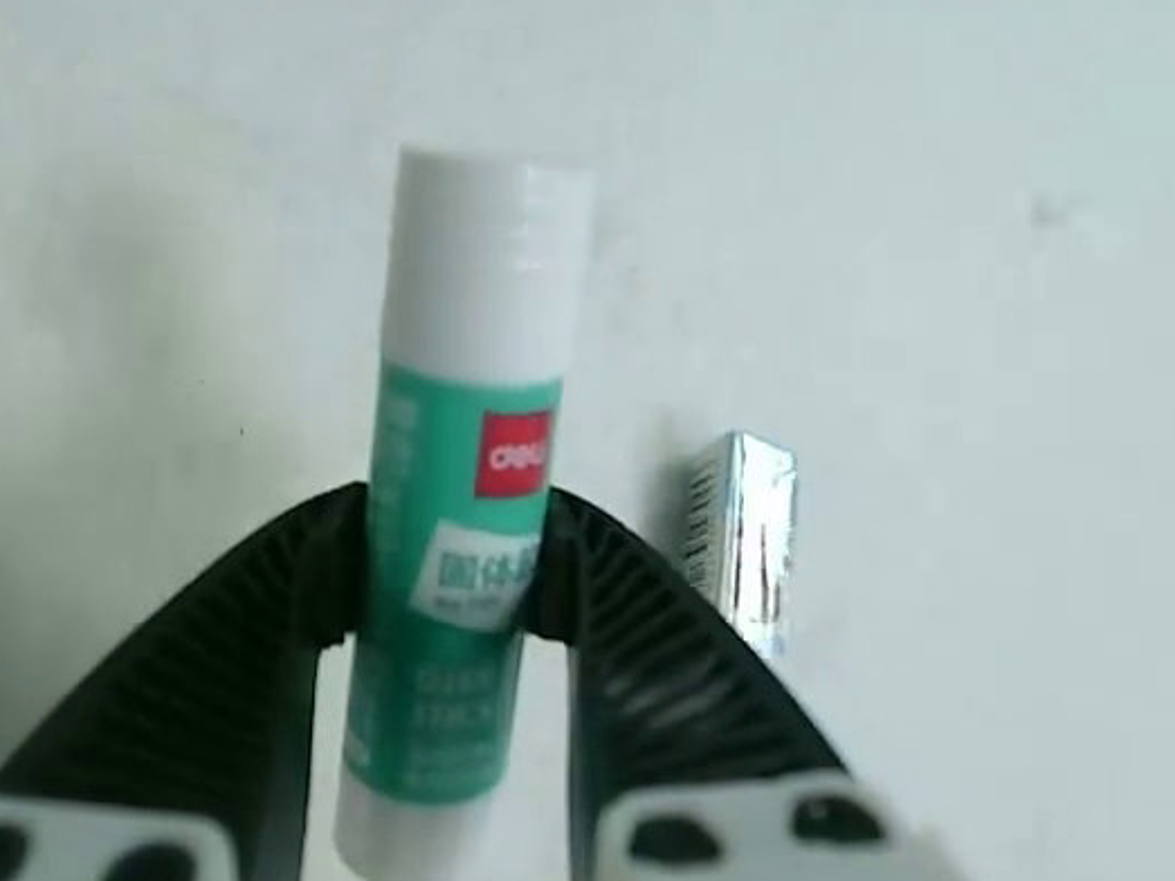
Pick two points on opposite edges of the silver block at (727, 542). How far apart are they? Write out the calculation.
Physical size ≈ 2.2 cm
Edges: (677, 539), (792, 547)
Apparent size = sqrt((792 - 677)^2 + (547 - 539)^2) = 115 px
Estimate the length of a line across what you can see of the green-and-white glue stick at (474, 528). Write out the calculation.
Physical size ≈ 2.1 cm
Edges: (367, 517), (542, 536)
Apparent size = sqrt((542 - 367)^2 + (536 - 517)^2) = 176 px
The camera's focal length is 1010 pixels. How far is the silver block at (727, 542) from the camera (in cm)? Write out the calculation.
Distance from the camera = focal length * physical size / apparent size = 1010 * 2.2 / 115 = 19.3 cm
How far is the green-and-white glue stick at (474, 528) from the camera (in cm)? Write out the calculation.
Distance from the camera = focal length * physical size / apparent size = 1010 * 2.1 / 176 = 12.1 cm
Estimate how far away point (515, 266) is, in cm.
11.0
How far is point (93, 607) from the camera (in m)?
0.152
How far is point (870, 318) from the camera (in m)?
0.236
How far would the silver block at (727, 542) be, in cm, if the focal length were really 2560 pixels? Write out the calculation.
Distance from the camera = focal length * physical size / apparent size = 2560 * 2.2 / 115 = 49.0 cm
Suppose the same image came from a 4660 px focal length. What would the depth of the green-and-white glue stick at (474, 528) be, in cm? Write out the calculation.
Distance from the camera = focal length * physical size / apparent size = 4660 * 2.1 / 176 = 55.6 cm
